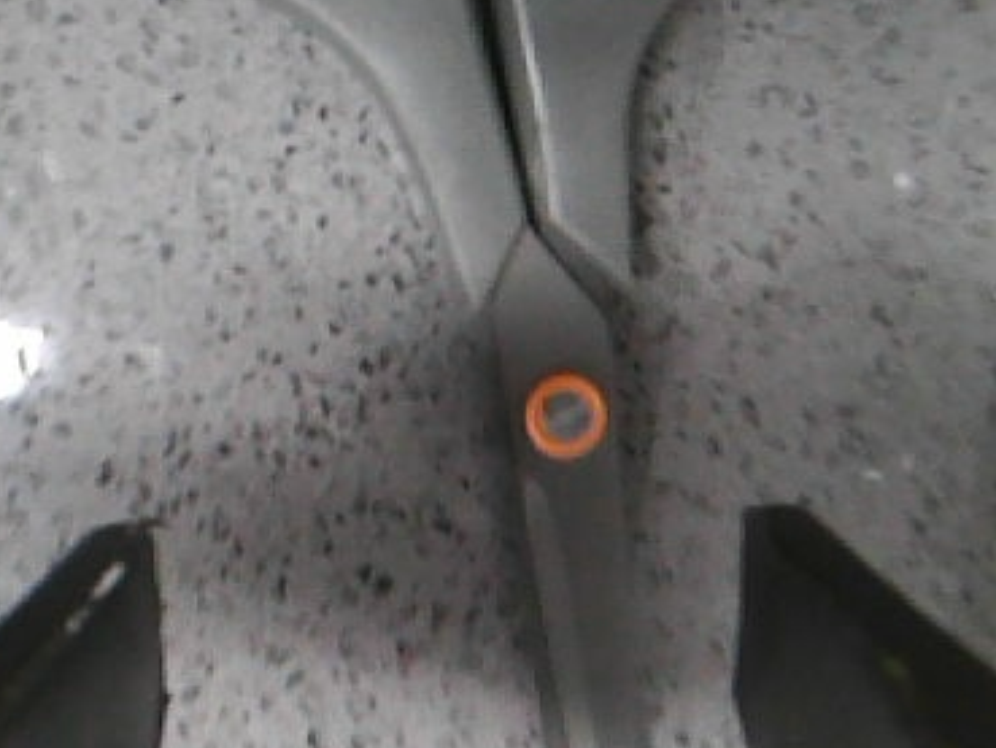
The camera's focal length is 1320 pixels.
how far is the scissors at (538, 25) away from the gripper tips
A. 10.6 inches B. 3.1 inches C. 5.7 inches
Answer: B
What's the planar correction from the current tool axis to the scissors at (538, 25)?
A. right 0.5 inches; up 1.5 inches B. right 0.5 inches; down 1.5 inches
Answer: A
